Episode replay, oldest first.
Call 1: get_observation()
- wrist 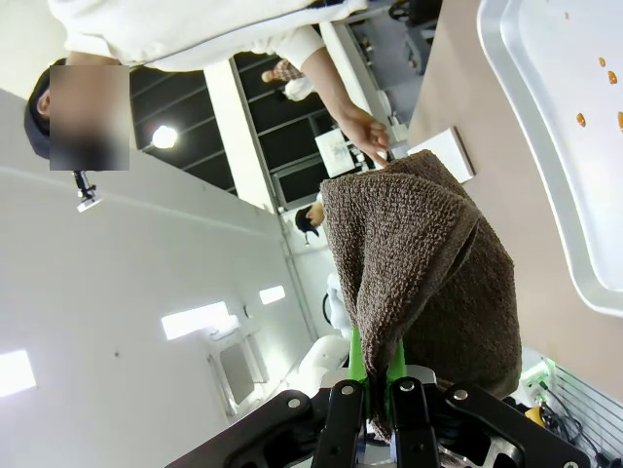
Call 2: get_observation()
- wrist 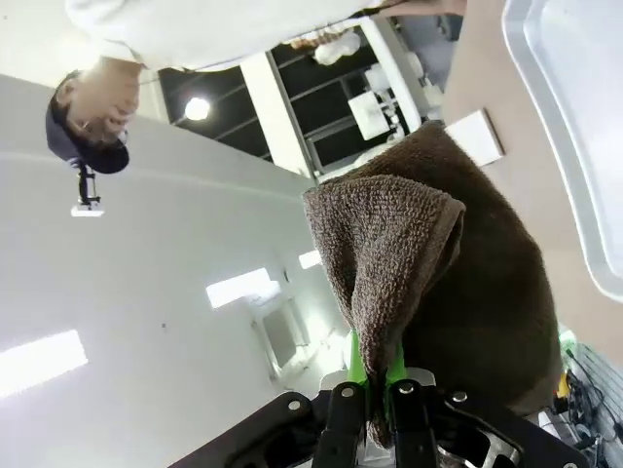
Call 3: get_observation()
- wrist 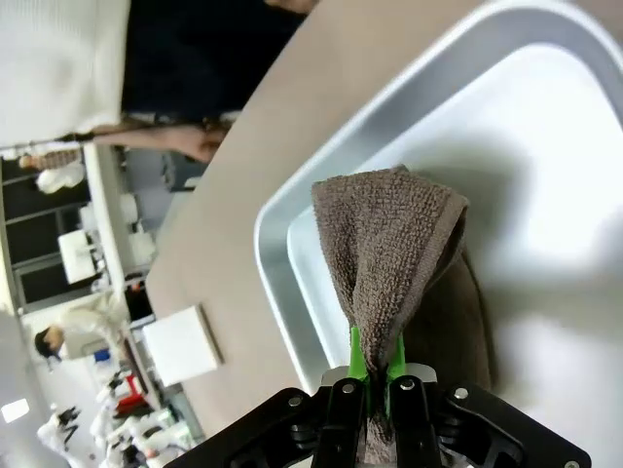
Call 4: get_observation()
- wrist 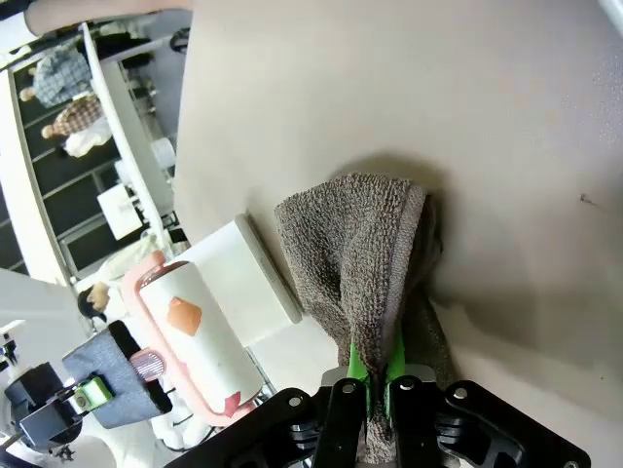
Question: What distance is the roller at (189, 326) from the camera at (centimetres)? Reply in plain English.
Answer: It's 21.6 cm away.

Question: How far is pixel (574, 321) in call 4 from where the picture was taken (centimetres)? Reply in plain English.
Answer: Depth: 8.3 cm.

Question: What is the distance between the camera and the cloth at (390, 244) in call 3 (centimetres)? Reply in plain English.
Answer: 11.9 cm from the camera.

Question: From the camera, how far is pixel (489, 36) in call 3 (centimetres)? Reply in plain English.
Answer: Around 12.3 cm.

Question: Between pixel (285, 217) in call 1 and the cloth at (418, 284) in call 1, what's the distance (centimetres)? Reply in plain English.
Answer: Roughly 570.7 cm.

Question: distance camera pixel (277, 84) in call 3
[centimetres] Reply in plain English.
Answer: That's 26.3 cm.

